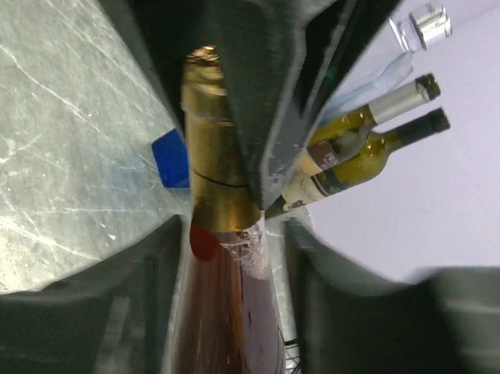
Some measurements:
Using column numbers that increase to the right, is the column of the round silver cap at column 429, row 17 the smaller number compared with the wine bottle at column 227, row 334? no
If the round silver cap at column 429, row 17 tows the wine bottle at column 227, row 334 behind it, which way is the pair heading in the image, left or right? right
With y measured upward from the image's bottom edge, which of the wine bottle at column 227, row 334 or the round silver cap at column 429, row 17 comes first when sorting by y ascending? the wine bottle
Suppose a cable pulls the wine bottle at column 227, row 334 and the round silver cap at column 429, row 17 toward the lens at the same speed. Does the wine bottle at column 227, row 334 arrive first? yes
